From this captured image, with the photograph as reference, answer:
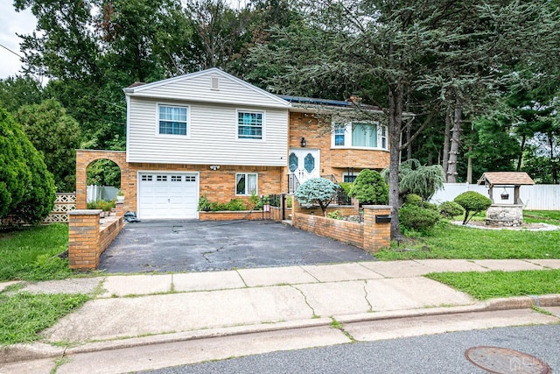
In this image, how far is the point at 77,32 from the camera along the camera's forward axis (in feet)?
89.0

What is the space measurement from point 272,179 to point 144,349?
14438 millimetres

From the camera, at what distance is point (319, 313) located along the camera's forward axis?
4.56m

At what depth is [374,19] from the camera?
28.8 ft

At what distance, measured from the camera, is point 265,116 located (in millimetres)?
17219

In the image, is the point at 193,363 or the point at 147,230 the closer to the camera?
the point at 193,363

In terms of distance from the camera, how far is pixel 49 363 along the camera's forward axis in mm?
3340

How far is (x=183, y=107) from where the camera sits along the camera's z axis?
1609 cm

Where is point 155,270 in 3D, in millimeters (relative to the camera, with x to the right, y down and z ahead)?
(-2233, 1489, 6418)

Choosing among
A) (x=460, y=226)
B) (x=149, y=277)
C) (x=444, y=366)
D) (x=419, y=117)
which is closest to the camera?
(x=444, y=366)

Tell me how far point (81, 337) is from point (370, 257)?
561 cm

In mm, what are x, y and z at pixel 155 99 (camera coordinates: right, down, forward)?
(-5404, -3792, 15531)

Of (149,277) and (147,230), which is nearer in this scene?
(149,277)

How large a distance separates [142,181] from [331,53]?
10.8m

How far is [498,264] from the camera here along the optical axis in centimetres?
716

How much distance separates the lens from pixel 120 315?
4316 mm

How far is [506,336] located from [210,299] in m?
3.60

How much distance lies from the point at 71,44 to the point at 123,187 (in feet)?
58.1

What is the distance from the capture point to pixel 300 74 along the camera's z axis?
930 centimetres

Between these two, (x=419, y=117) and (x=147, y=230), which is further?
(x=419, y=117)

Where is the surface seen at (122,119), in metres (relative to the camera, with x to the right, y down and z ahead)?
(-11.01, -4.72, 25.12)

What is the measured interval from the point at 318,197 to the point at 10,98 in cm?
3470

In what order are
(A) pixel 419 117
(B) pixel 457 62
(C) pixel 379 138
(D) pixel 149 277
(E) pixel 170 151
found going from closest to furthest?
1. (D) pixel 149 277
2. (B) pixel 457 62
3. (E) pixel 170 151
4. (C) pixel 379 138
5. (A) pixel 419 117
